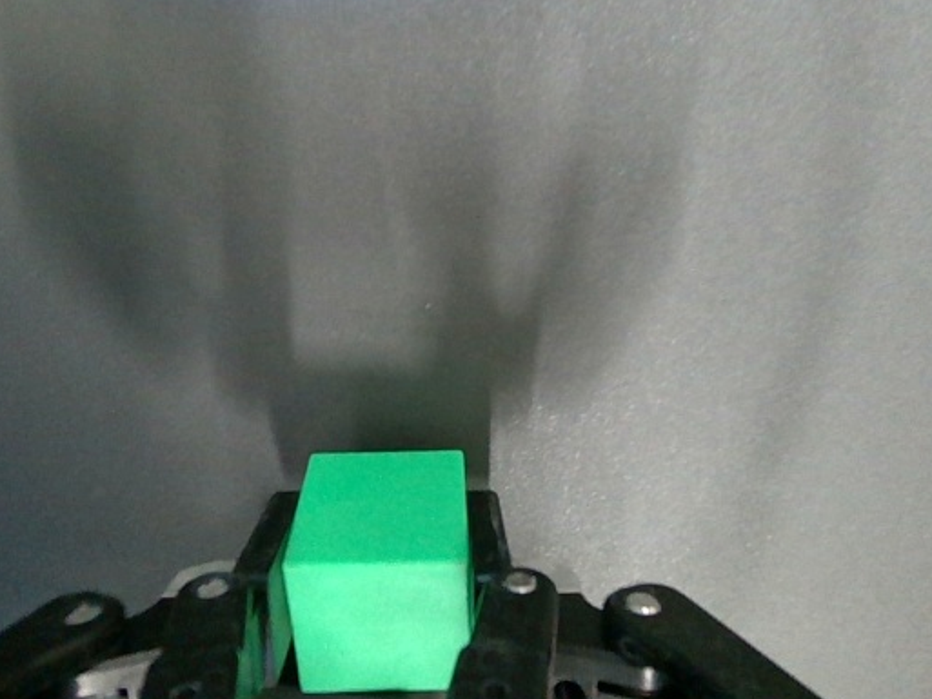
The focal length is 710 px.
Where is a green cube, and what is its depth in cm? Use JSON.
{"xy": [378, 543], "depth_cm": 13.1}
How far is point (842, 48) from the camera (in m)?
0.126
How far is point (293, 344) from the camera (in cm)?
15.8
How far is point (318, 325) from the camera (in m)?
0.155
